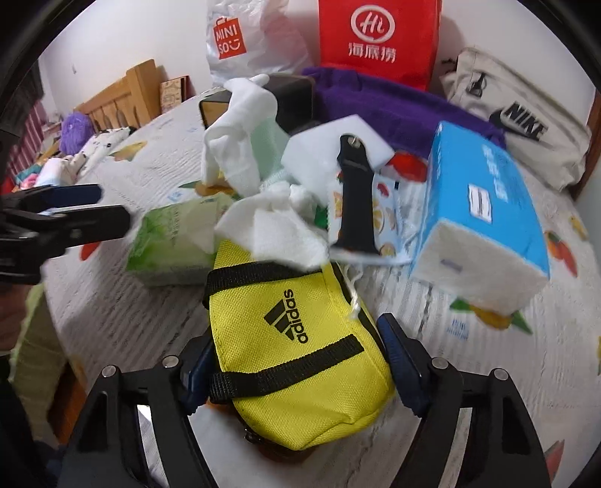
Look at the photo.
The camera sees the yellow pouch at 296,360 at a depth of 87 millimetres.
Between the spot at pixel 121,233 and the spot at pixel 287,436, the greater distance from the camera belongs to the spot at pixel 121,233.
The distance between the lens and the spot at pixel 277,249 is 98 millimetres.
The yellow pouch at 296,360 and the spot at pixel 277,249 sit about 47 millimetres from each other.
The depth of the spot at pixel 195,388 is 63 millimetres.
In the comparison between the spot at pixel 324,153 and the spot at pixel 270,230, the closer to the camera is the spot at pixel 270,230.
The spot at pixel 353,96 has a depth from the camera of 327 millimetres.
